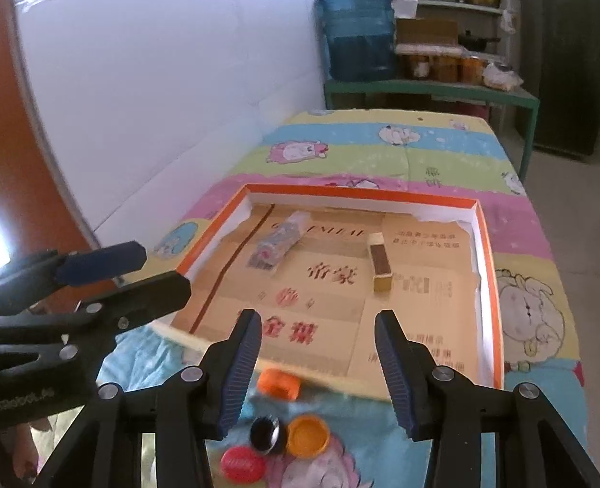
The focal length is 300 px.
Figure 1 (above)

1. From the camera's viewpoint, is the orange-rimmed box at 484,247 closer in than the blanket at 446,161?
Yes.
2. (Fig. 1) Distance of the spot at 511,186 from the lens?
Approximately 35.5 cm.
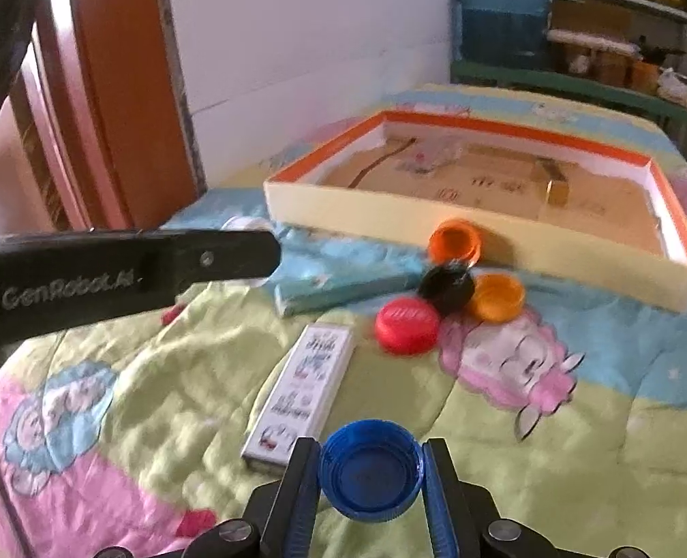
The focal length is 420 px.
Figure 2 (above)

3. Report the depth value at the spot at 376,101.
Approximately 68.5 cm.
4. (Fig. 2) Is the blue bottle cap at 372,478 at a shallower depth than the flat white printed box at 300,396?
Yes.
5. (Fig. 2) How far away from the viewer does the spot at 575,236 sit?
Approximately 20.9 cm.
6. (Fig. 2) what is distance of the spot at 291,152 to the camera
Approximately 45.3 cm.
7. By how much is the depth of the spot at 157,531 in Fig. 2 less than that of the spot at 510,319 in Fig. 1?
8.0 cm.
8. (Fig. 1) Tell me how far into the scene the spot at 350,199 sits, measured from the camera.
Approximately 35.2 cm.
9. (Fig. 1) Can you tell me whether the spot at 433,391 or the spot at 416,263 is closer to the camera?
The spot at 433,391.
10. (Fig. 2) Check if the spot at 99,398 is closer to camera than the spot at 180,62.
Yes.
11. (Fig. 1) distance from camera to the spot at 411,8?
Approximately 94.9 cm.
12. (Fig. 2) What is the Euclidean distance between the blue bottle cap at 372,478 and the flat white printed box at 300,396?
Approximately 6.4 cm.
